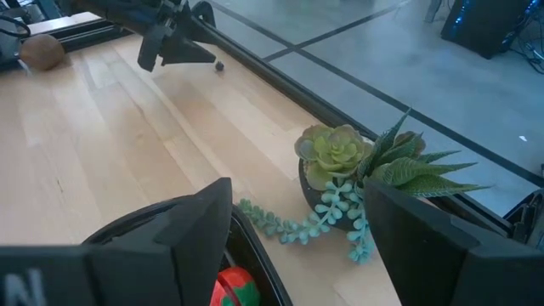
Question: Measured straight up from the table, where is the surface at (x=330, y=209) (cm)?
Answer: 5.5 centimeters.

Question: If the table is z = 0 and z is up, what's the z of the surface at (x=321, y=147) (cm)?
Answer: 7.7 centimeters.

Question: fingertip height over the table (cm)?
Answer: 16.4 centimeters.

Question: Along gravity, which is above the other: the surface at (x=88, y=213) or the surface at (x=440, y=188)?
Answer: The surface at (x=440, y=188).

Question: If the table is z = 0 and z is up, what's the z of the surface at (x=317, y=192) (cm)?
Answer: 5.4 centimeters.

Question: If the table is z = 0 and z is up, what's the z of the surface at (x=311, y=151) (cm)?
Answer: 7.3 centimeters.

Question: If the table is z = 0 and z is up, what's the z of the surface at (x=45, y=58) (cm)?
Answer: 2.2 centimeters.

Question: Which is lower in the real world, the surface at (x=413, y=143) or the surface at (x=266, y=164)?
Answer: The surface at (x=266, y=164).

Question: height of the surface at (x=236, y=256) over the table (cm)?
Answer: 1.9 centimeters.

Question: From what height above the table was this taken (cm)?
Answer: 25.7 centimeters.

